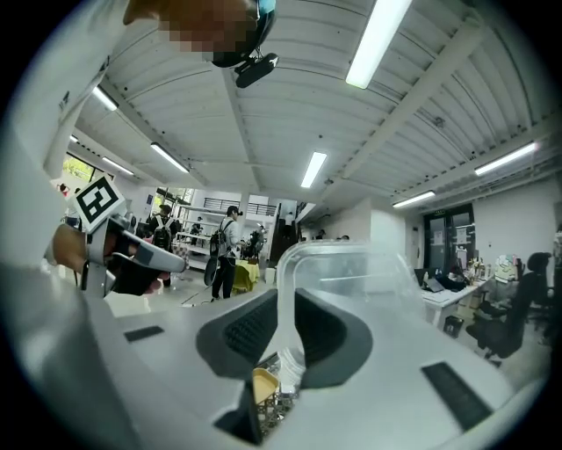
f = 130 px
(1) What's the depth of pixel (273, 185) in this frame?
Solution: 398 cm
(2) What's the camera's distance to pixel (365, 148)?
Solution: 181 cm
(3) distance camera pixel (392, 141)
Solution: 156 cm
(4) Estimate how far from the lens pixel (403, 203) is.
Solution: 260 cm
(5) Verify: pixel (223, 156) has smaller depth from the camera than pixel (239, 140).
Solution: no
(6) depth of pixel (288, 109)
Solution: 146 cm
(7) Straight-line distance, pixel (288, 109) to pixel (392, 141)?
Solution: 169 cm
